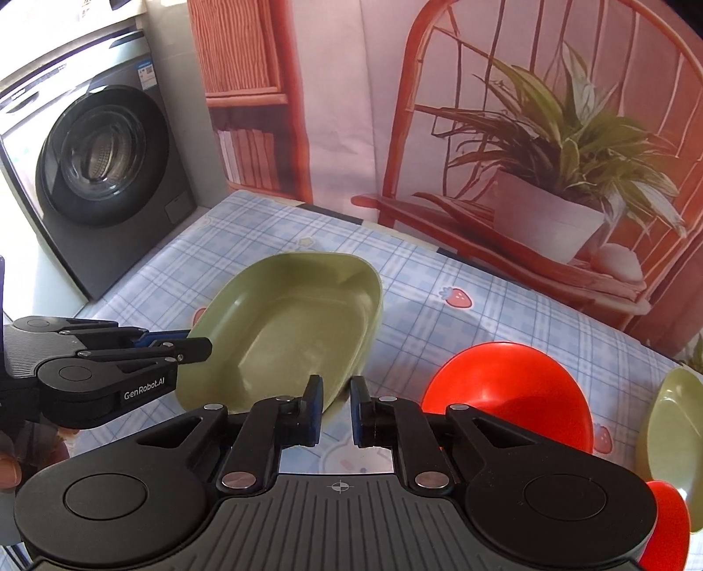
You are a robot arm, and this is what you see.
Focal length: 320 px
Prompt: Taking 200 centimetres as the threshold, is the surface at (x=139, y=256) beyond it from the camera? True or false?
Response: false

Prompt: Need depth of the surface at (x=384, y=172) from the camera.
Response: 42.0 centimetres

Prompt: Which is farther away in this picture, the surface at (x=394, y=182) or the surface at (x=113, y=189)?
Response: the surface at (x=113, y=189)

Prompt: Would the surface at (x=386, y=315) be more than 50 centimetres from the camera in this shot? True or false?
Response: false

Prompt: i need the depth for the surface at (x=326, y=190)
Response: 48.6 centimetres

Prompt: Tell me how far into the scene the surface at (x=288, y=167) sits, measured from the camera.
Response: 48.0 centimetres

